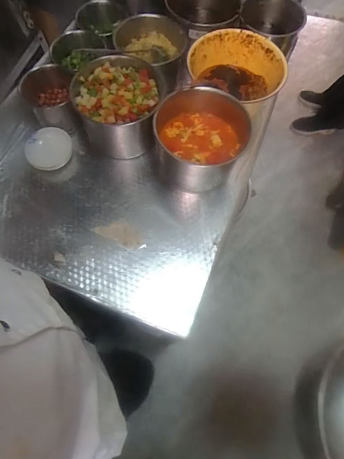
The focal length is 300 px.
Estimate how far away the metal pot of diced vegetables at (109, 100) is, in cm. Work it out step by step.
Opposite edges: (117, 55), (117, 159)
Real size: about 20.5 cm
Size in pixels = 159 - 55 = 104 px
Depth = focal length * real size / size in pixels = 300 * 20.5 / 104 = 59.1 cm
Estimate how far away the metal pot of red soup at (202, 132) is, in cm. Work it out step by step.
Opposite edges: (200, 86), (200, 192)
Real size: about 20.4 cm
Size in pixels = 192 - 86 = 106 px
Depth = focal length * real size / size in pixels = 300 * 20.4 / 106 = 57.7 cm
